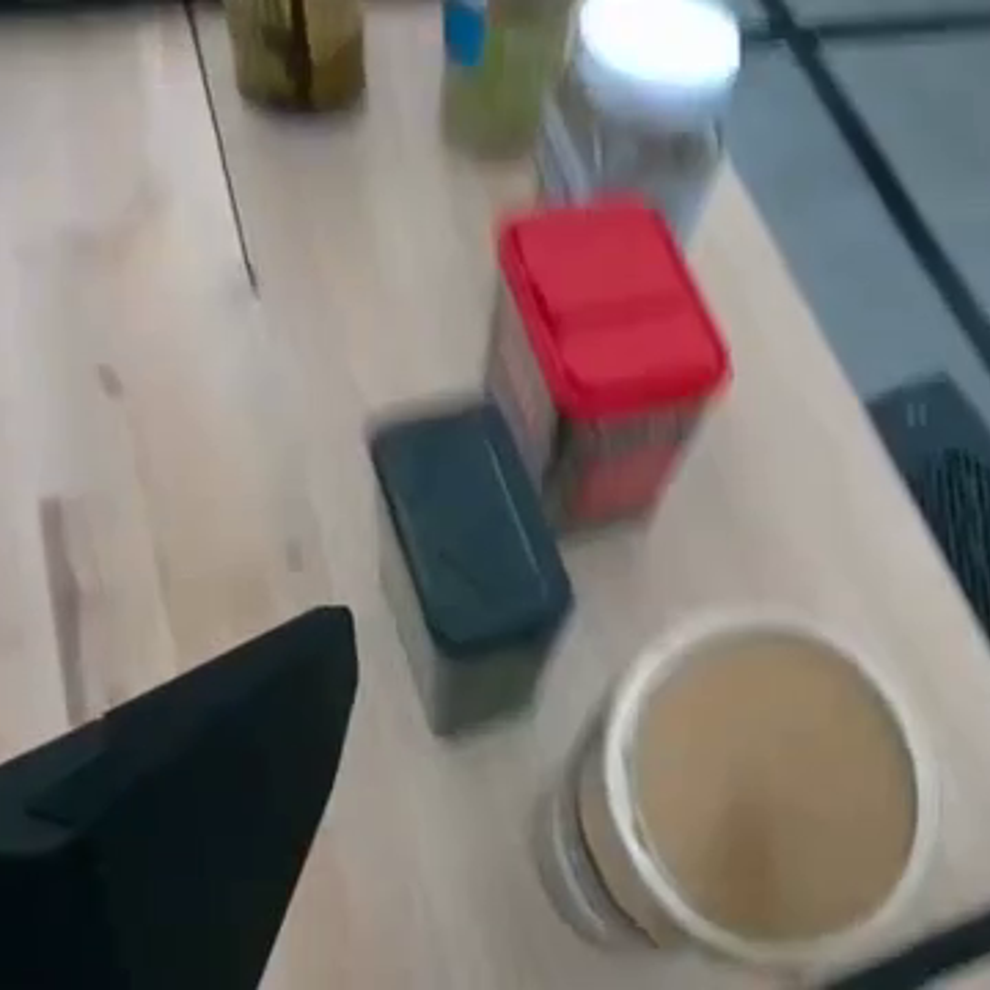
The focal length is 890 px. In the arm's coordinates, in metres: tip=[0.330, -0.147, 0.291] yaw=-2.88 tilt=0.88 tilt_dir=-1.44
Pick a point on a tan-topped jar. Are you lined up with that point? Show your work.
Tan-topped jar: pixel (757, 785)
Where the gripper would land if lowered vertically: (618, 741)
Offset right in the image ≈ 0.024 m
Offset up in the image ≈ -0.005 m
Image right, in the arm's axes = (cos(yaw), sin(yaw)) = (cos(-2.88), sin(-2.88)) = (-0.966, -0.259)
Image up, in the arm's axes = (-sin(yaw), cos(yaw)) = (0.259, -0.966)
Move = offset right · image right + offset up · image up = 0.024 · (-0.966, -0.259) + (-0.005) · (0.259, -0.966) = (-0.024, -0.001) m
Goal = tip + move = (0.330, -0.147) + (-0.024, -0.001) = (0.306, -0.148) m
Distance to move = √((-0.024)² + (-0.001)²) = 0.024 m
Lined up (within 0.02 m)? 0.024 ≥ 0.02, so no
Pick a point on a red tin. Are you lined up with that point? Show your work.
Red tin: pixel (609, 347)
Where the gripper would land if lowered vertically: (618, 741)
Offset right in the image ≈ 0.004 m
Offset up in the image ≈ 0.103 m
Image right, in the arm's axes = (cos(yaw), sin(yaw)) = (cos(-2.88), sin(-2.88)) = (-0.966, -0.259)
Image up, in the arm's axes = (-sin(yaw), cos(yaw)) = (0.259, -0.966)
Move = offset right · image right + offset up · image up = 0.004 · (-0.966, -0.259) + 0.103 · (0.259, -0.966) = (0.023, -0.101) m
Goal = tip + move = (0.330, -0.147) + (0.023, -0.101) = (0.353, -0.248) m
Distance to move = √(0.023² + (-0.101)²) = 0.104 m
Lined up (within 0.02 m)? 0.104 ≥ 0.02, so no
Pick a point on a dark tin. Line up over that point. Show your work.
Dark tin: pixel (471, 562)
Where the gripper would land if lowered vertically: (618, 741)
Offset right in the image ≈ -0.026 m
Offset up in the image ≈ 0.042 m
Image right, in the arm's axes = (cos(yaw), sin(yaw)) = (cos(-2.88), sin(-2.88)) = (-0.966, -0.259)
Image up, in the arm's axes = (-sin(yaw), cos(yaw)) = (0.259, -0.966)
Move = offset right · image right + offset up · image up = -0.026 · (-0.966, -0.259) + 0.042 · (0.259, -0.966) = (0.036, -0.034) m
Goal = tip + move = (0.330, -0.147) + (0.036, -0.034) = (0.366, -0.181) m
Distance to move = √(0.036² + (-0.034)²) = 0.050 m
Lined up already (within 0.02 m)? 0.050 ≥ 0.02, so no
